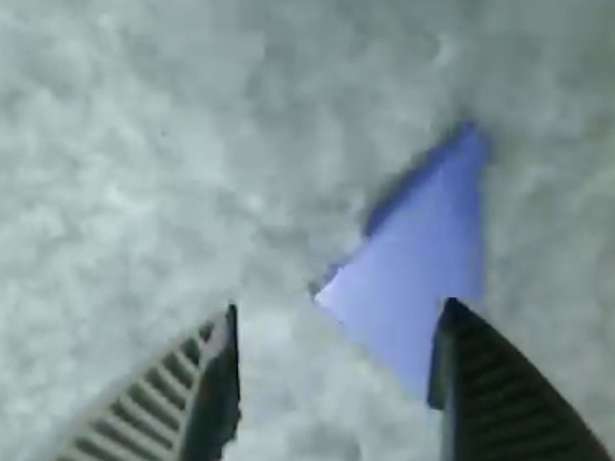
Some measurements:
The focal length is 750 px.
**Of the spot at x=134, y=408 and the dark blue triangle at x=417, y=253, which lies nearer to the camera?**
Weighing the spot at x=134, y=408 against the dark blue triangle at x=417, y=253 for camera distance, the nearer is the spot at x=134, y=408.

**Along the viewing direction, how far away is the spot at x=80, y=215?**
The spot at x=80, y=215 sits 0.144 m from the camera.

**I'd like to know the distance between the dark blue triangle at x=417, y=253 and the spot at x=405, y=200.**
A straight line from the dark blue triangle at x=417, y=253 to the spot at x=405, y=200 would be 0.012 m long.

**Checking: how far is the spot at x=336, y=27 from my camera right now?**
The spot at x=336, y=27 is at a depth of 0.129 m.

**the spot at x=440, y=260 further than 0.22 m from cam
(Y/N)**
N

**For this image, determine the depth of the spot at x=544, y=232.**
As far as I can tell, the spot at x=544, y=232 is 0.147 m from the camera.

